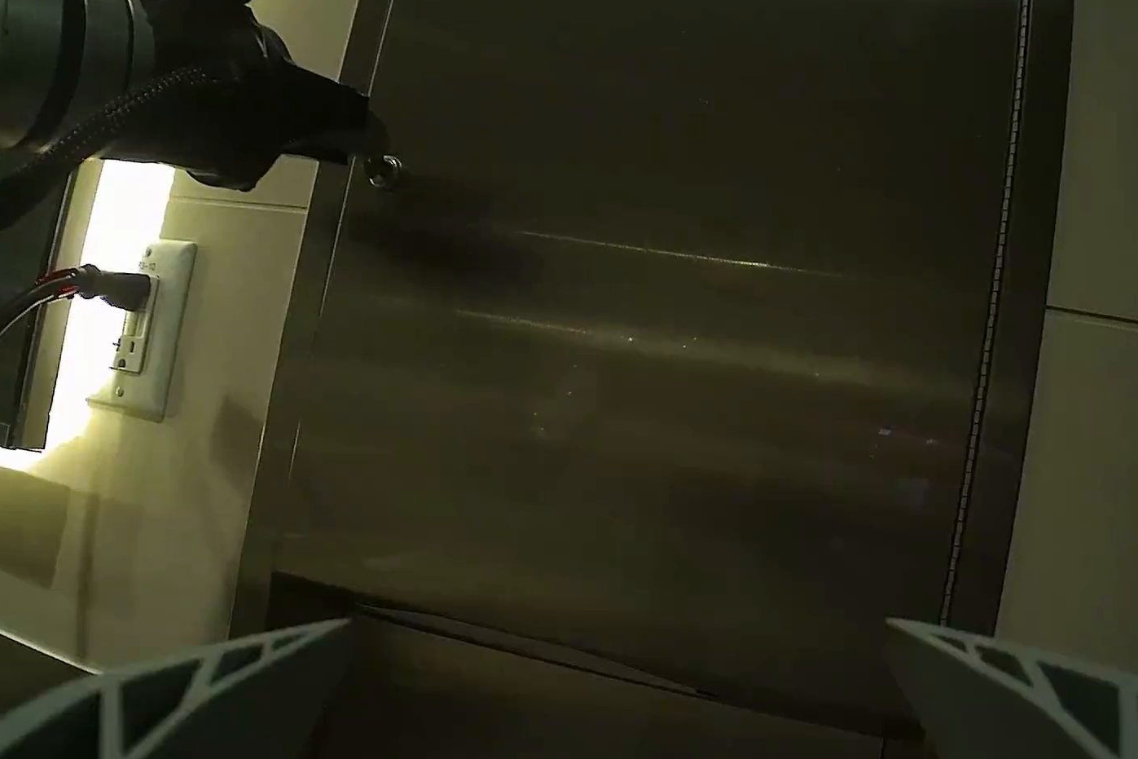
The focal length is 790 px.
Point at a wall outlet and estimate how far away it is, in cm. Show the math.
Position in the image: (147, 349)
Edges: (125, 411), (172, 240)
Size in the image = √((172 - 125)² + (411 - 240)²) = 177 px
True size ≈ 11.9 cm
Depth = focal length × true size / size in the image = 790 × 11.9 / 177 = 53.1 cm
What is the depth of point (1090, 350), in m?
0.40
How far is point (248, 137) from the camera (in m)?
0.34
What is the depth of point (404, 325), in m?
0.47
